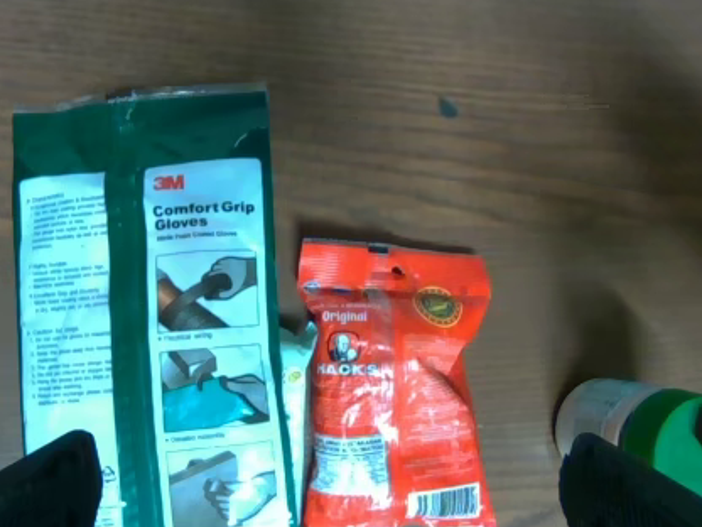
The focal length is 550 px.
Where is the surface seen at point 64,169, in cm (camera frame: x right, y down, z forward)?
(-15.0, -4.9, 28.1)

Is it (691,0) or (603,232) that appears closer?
(603,232)

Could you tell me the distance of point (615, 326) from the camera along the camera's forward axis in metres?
0.371

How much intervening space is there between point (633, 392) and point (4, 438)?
1.107ft

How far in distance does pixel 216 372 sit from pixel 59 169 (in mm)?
136

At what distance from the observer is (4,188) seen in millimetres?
287

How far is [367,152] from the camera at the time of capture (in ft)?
1.113

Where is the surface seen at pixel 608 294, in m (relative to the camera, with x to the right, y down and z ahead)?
(0.171, 0.021, 0.372)

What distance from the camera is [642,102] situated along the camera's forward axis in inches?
15.49

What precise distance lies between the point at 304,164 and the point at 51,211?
0.141 meters

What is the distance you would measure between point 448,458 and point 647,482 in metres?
0.241

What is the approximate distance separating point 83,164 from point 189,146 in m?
0.057

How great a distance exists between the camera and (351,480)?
0.289 m

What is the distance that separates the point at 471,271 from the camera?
32.8 centimetres

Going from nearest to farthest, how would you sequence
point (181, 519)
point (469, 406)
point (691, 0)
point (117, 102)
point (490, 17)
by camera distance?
point (181, 519)
point (117, 102)
point (469, 406)
point (490, 17)
point (691, 0)

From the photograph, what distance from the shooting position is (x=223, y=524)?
0.259m

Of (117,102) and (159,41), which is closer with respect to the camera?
(117,102)

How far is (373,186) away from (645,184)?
196mm

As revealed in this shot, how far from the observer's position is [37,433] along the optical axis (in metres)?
0.265

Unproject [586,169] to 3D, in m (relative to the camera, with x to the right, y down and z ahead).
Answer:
(0.159, -0.063, 0.377)

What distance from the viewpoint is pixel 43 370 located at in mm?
267

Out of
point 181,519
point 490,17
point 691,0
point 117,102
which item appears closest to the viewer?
point 181,519

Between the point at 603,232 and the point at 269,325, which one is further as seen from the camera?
the point at 603,232
